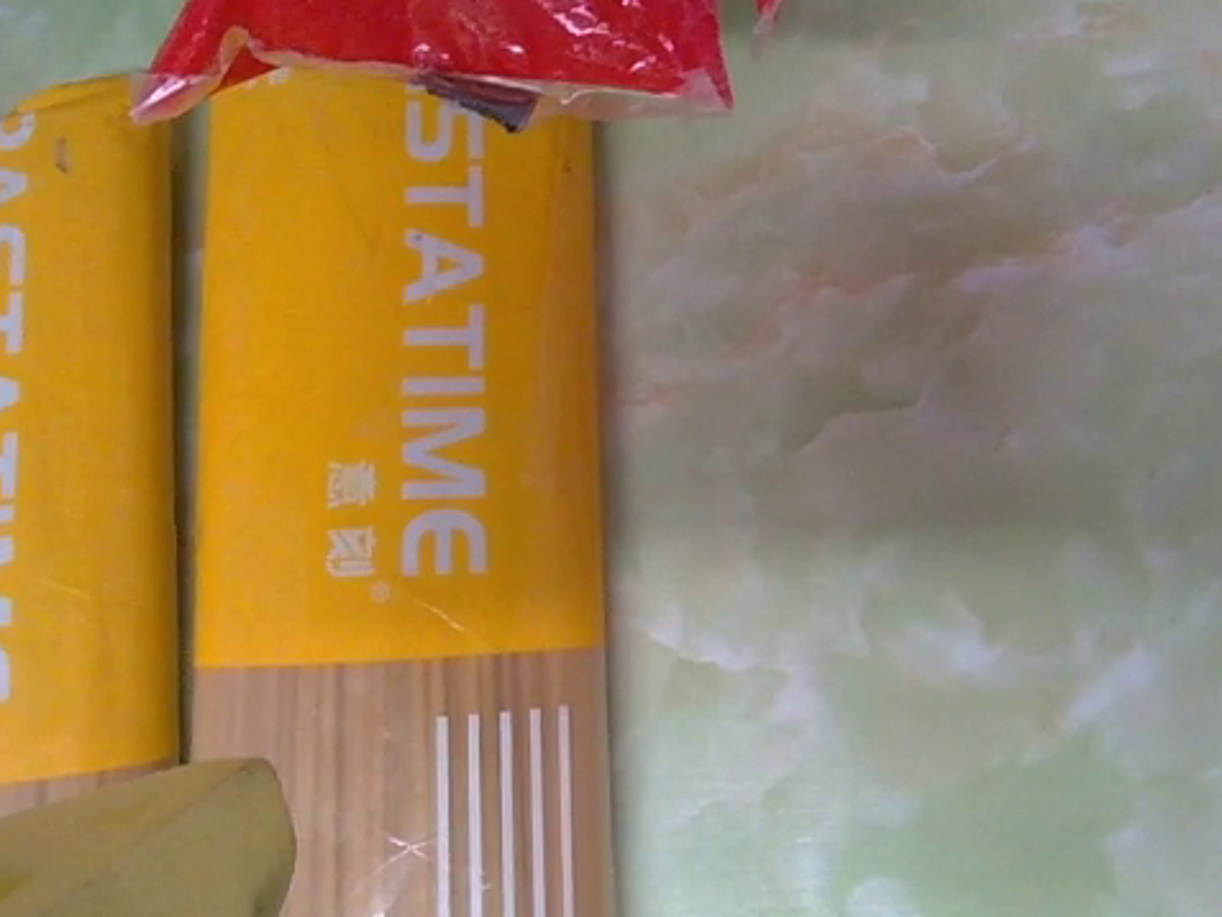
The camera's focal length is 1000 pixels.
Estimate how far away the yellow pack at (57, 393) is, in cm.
21.1
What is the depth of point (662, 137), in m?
0.228
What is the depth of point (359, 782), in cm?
18.2
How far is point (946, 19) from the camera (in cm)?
22.8
